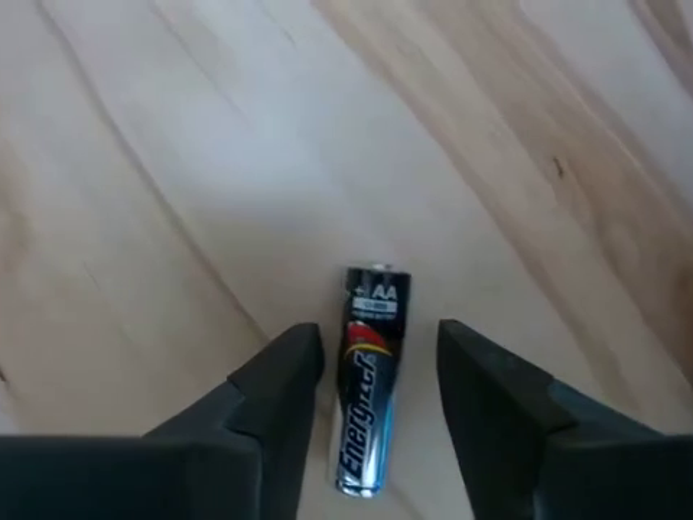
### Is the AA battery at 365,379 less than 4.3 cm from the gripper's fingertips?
Yes

